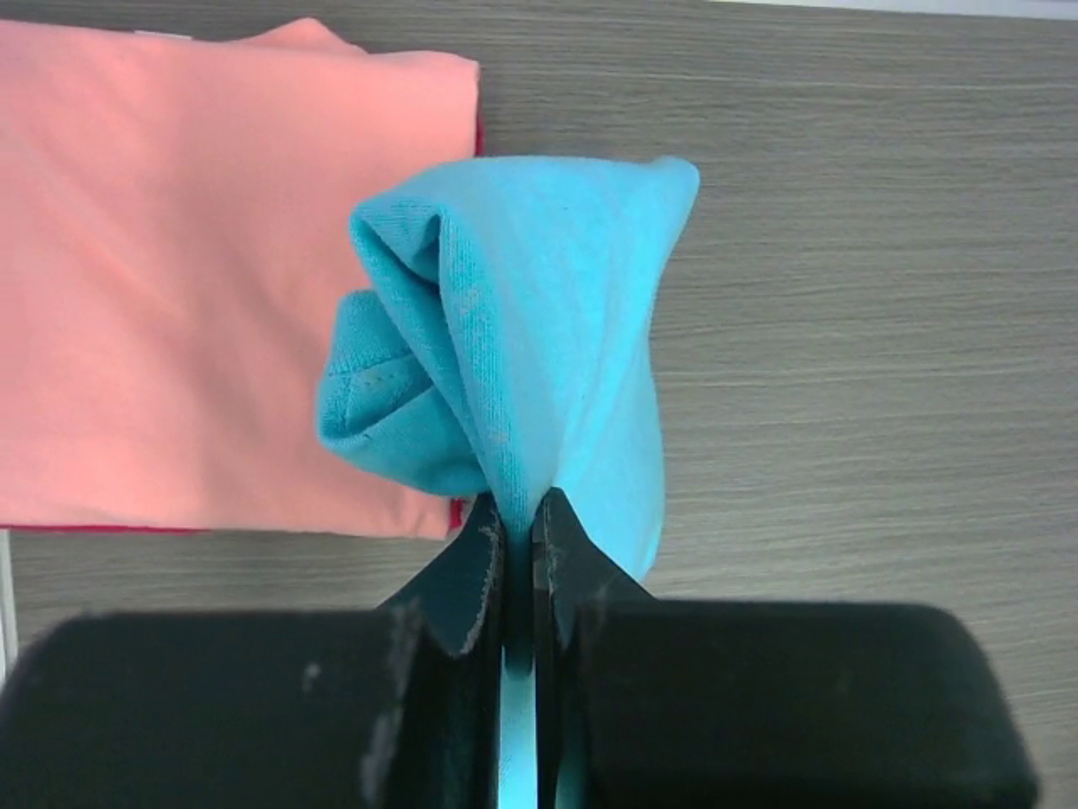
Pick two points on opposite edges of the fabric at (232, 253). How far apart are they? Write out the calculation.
Real size ≈ 21.9 cm
Edge pixels: (225, 525), (239, 42)
Size in pixels = √((239 - 225)² + (525 - 42)²) = 483 px
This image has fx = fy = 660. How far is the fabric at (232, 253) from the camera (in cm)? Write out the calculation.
Depth = focal length × real size / size in pixels = 660 × 21.9 / 483 = 29.9 cm
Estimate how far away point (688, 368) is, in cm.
37.9
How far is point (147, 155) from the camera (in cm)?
28.5
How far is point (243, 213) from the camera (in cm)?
29.2
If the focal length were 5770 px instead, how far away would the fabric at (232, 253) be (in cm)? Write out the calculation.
Depth = focal length × real size / size in pixels = 5770 × 21.9 / 483 = 261.6 cm
